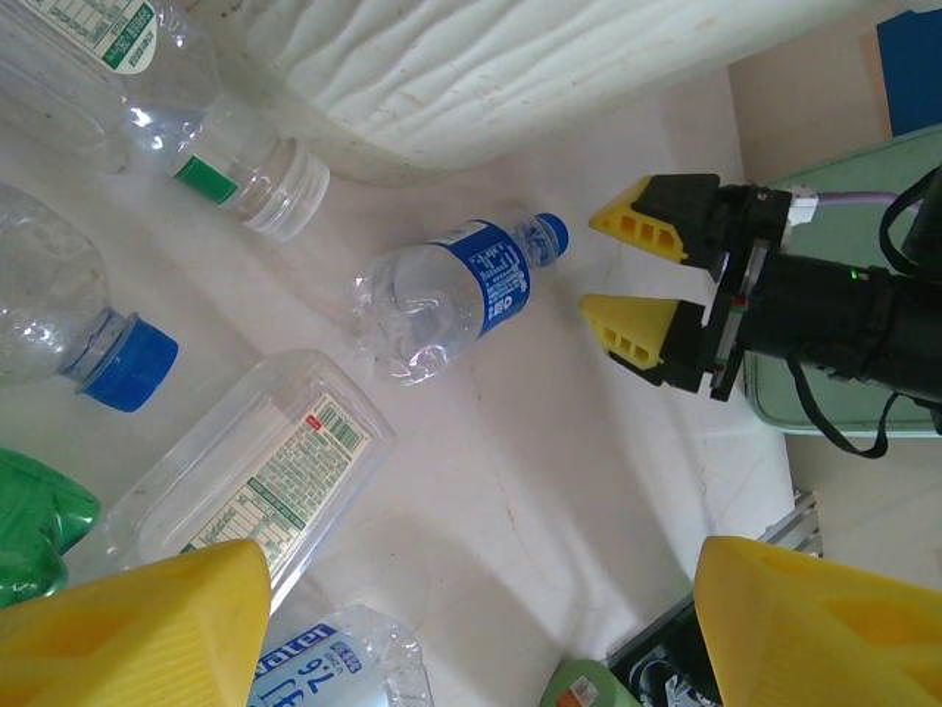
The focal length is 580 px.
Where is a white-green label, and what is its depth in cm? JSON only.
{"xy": [275, 504], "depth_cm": 19.4}
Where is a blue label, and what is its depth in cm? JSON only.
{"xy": [486, 249], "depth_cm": 28.0}
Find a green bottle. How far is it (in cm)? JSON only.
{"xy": [47, 511], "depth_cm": 16.3}
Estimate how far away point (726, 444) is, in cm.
54.1
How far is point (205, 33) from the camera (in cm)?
21.6
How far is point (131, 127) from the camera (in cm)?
19.3
